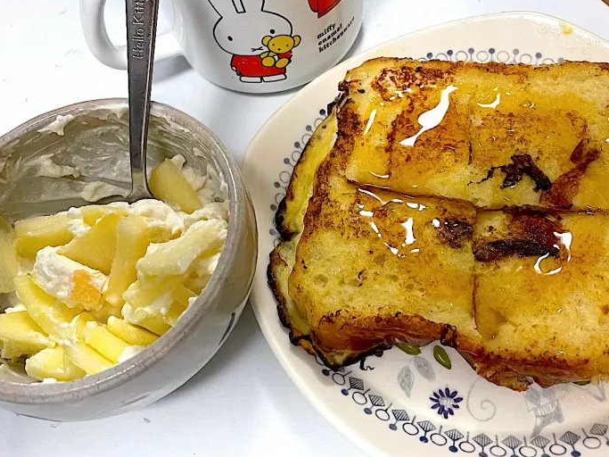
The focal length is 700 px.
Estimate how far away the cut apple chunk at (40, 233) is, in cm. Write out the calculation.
Endpoints: (15, 247), (73, 234)
Actual span ≈ 2.1 cm
Span in pixels = √((73 - 15)² + (247 - 234)²) = 59 px
Distance = focal length × actual span / span in pixels = 700 × 2.1 / 59 = 24.9 cm
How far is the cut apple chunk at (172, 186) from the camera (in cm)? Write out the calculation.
Endpoints: (156, 166), (191, 213)
Actual span ≈ 2.2 cm
Span in pixels = √((191 - 156)² + (213 - 166)²) = 59 px
Distance = focal length × actual span / span in pixels = 700 × 2.2 / 59 = 26.1 cm
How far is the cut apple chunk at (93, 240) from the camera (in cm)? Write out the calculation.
Endpoints: (121, 209), (95, 269)
Actual span ≈ 2.2 cm
Span in pixels = √((121 - 95)² + (269 - 209)²) = 65 px
Distance = focal length × actual span / span in pixels = 700 × 2.2 / 65 = 23.7 cm
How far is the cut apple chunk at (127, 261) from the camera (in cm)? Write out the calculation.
Endpoints: (136, 215), (120, 307)
Actual span ≈ 3.1 cm
Span in pixels = √((136 - 120)² + (307 - 215)²) = 93 px
Distance = focal length × actual span / span in pixels = 700 × 3.1 / 93 = 23.3 cm
